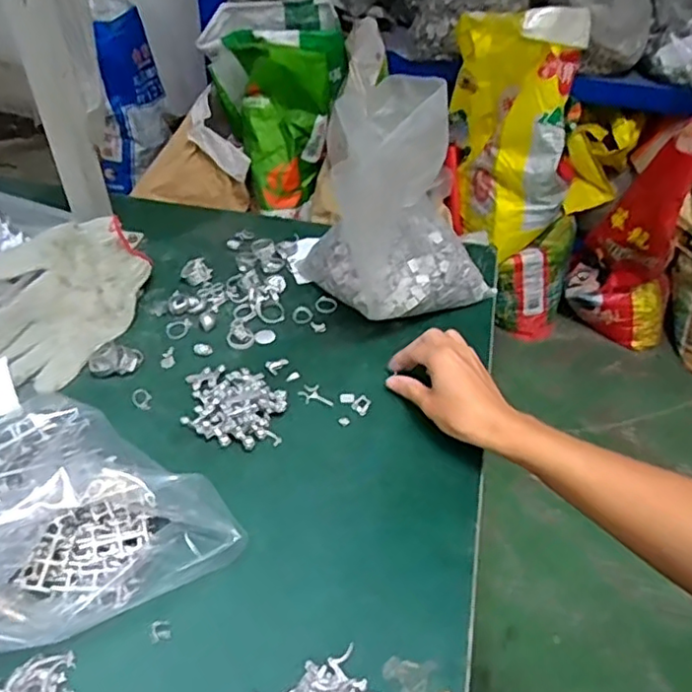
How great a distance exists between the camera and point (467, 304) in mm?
636

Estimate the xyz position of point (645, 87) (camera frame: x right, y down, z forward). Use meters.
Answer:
(0.707, -0.611, 1.477)

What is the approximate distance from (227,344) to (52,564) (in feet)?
0.79

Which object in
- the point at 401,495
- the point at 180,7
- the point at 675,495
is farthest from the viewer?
the point at 180,7

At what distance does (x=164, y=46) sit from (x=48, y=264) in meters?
1.65

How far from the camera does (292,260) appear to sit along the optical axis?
0.69 m

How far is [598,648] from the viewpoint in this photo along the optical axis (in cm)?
108.7

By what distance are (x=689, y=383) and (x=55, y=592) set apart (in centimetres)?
160.5

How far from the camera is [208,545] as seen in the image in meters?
0.42

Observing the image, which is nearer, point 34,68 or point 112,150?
point 34,68

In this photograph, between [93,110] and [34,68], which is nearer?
[34,68]

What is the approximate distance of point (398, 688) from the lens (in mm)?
392

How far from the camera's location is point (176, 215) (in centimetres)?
74.0

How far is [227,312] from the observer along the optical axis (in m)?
0.62

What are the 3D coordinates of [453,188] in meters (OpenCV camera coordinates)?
(0.258, -0.376, 1.496)

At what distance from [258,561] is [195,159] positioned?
1.23 metres

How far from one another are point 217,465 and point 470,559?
0.685 ft

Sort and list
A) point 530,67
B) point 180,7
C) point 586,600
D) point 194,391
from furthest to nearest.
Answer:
point 180,7 → point 530,67 → point 586,600 → point 194,391

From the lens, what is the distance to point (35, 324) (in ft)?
1.93

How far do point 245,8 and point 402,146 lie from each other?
1.24 m

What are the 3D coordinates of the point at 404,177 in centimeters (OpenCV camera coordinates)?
(4.9, -14.1, 52.4)

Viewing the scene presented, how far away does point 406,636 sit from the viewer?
1.371 feet

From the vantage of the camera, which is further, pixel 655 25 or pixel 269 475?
pixel 655 25
